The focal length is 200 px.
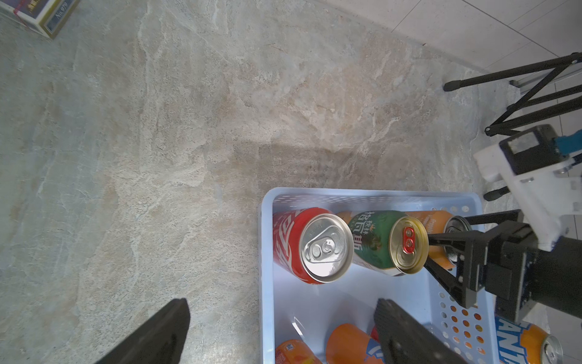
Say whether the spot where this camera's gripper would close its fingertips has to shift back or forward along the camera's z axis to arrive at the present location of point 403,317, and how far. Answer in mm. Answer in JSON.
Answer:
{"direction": "back", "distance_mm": 18}

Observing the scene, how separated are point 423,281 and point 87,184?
0.494 meters

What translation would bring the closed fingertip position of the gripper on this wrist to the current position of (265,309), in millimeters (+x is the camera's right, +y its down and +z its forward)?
(-15, 48, 85)

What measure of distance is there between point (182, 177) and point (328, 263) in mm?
187

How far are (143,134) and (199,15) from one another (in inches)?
6.56

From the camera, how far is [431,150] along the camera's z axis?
1.301ft

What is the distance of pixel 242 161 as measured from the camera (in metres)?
0.267

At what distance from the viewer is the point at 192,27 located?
10.34 inches

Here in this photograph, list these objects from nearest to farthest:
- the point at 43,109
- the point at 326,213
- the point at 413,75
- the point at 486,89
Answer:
the point at 326,213, the point at 43,109, the point at 413,75, the point at 486,89

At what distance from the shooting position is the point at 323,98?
1.053ft

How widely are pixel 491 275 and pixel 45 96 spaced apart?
0.467m

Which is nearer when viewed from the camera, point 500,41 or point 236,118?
point 236,118

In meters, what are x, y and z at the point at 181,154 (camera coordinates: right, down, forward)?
(-0.122, -0.041, 0.243)

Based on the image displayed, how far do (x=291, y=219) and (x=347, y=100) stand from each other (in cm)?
24.8

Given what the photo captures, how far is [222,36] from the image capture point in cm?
27.5

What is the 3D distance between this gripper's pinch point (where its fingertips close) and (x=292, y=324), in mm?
206

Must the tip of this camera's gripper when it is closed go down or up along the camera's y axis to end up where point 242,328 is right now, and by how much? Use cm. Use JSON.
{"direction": "down", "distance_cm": 10.6}

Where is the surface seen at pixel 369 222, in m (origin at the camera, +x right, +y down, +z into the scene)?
(0.093, 0.031, 0.218)

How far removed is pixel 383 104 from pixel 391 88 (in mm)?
40

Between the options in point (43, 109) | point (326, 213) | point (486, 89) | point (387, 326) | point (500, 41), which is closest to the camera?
point (387, 326)

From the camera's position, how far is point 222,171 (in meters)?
0.258

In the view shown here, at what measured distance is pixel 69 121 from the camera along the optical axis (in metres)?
0.210

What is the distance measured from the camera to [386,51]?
381mm

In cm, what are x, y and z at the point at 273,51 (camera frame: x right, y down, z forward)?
(-1.3, -19.3, 29.9)

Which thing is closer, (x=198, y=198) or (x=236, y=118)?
(x=198, y=198)

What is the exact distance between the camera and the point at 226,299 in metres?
0.245

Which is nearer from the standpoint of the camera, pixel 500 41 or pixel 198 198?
pixel 198 198
